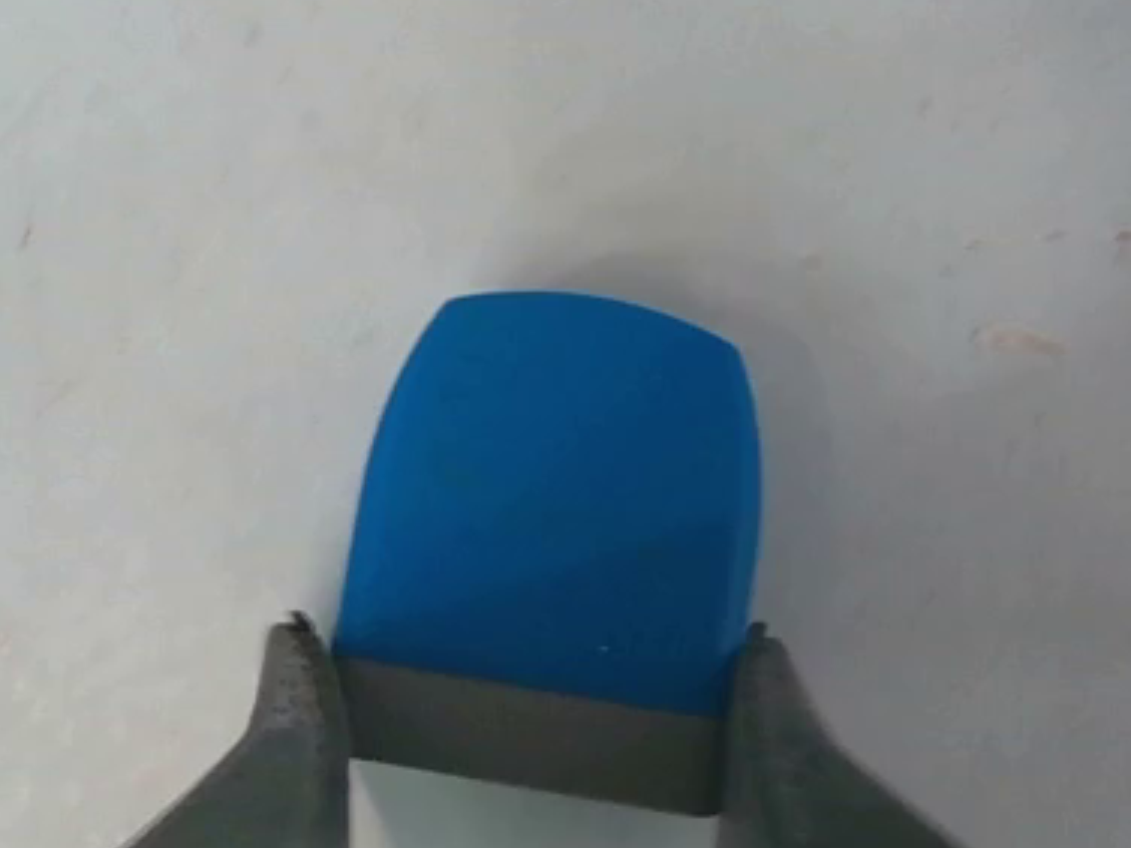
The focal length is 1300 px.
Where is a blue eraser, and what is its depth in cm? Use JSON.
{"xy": [560, 482], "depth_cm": 13.3}
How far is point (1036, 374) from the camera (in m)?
0.158
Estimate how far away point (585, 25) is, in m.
0.158
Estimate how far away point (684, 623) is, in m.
0.131
